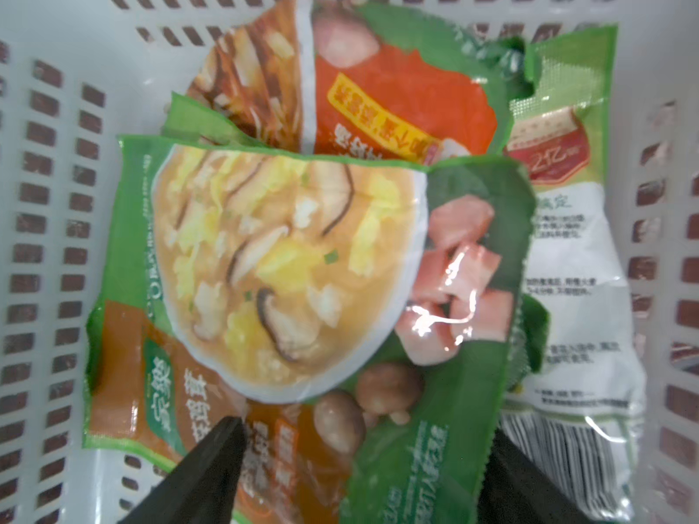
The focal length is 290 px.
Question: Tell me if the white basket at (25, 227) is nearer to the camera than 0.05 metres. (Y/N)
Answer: N

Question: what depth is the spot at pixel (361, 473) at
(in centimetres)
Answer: 8.0 centimetres

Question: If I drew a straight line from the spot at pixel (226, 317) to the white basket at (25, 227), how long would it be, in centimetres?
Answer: 8.9 centimetres

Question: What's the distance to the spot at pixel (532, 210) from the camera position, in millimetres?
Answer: 61 millimetres

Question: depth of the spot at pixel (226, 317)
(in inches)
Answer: 3.5 inches

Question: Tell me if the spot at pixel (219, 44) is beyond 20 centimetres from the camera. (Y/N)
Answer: N

